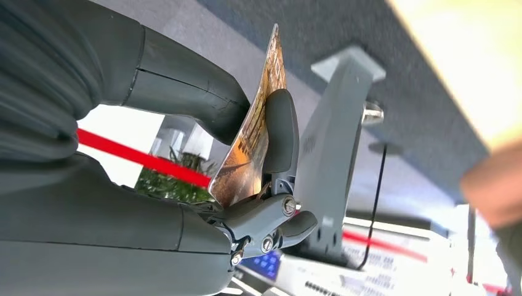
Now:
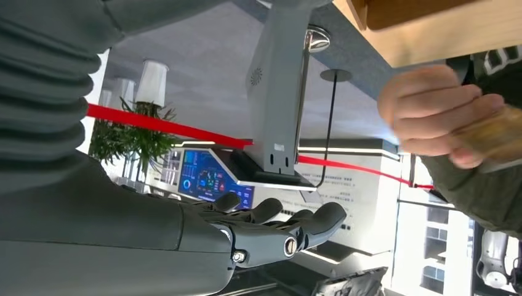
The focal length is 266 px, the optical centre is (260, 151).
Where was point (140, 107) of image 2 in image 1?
[186, 158]
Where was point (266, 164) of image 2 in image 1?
[313, 240]
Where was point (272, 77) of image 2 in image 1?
[326, 147]
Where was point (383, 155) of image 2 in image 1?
[431, 239]
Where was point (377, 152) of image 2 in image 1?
[424, 235]
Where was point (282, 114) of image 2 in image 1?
[333, 186]
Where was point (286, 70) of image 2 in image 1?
[341, 141]
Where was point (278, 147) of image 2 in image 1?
[326, 222]
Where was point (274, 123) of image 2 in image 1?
[324, 194]
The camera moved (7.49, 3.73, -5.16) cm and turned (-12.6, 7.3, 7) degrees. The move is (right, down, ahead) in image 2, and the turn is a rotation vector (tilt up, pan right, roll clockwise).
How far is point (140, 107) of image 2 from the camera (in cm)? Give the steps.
Same point in image 1: (186, 158)
Lens distortion: small
Corrected for the turn = (186, 158) rotated by (12.6, -7.3, -7) degrees = (144, 110)
Disparity in x = 144 - 140 = 4 px, too small to triangulate
Depth by eye ≈ 278.9 cm
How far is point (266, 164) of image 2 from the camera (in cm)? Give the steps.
Same point in image 1: (313, 240)
Lens distortion: small
Corrected for the turn = (313, 240) rotated by (12.6, -7.3, -7) degrees = (283, 173)
Disparity in x = 283 - 266 = 17 px
Pixels from centre = 283 - 260 = 23 px
Depth = (focal length · move right - pixels from centre · move ahead) / disparity = (266 · 7.49 - 23 · (-5.16)) / 17 = (1992.34 - (-118.68)) / 17 = 2111.02 / 17 = 124.2 cm
